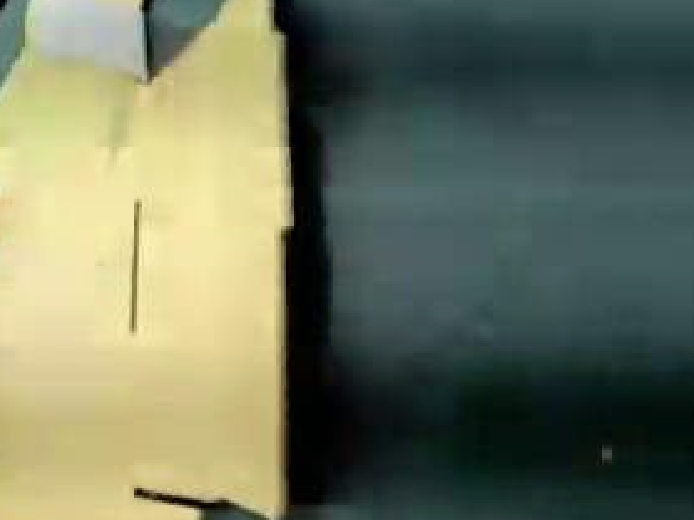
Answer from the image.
the surface at x=523, y=478 camera distance:
7.1 centimeters
the surface at x=613, y=352 distance to camera:
6.8 centimeters
the surface at x=217, y=404 camera distance:
11.0 centimeters
Euclidean distance the surface at x=217, y=404 to the surface at x=613, y=352:
8.2 centimeters
the surface at x=165, y=217 ↔ the surface at x=585, y=177 distance:
11.0 centimeters
